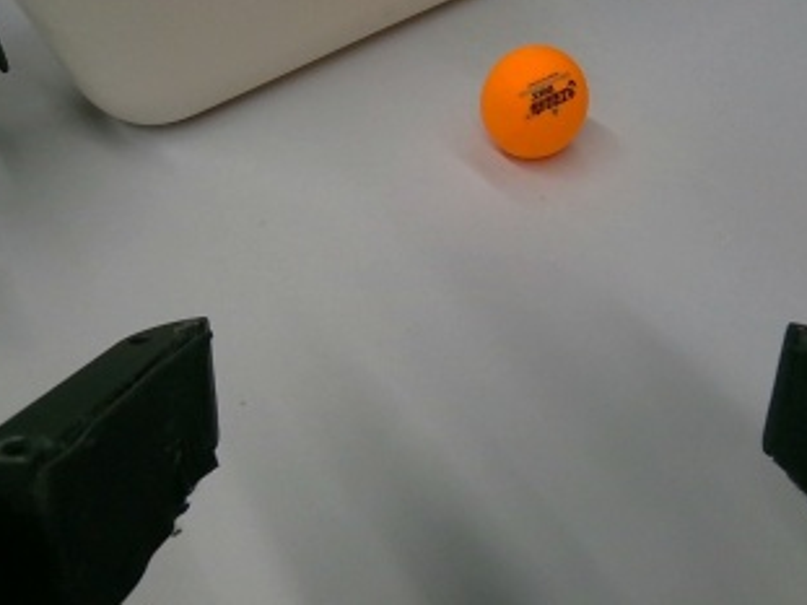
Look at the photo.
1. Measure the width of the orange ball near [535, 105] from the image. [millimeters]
Approximately 38 mm
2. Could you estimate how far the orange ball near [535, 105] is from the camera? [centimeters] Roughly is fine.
Approximately 20 cm
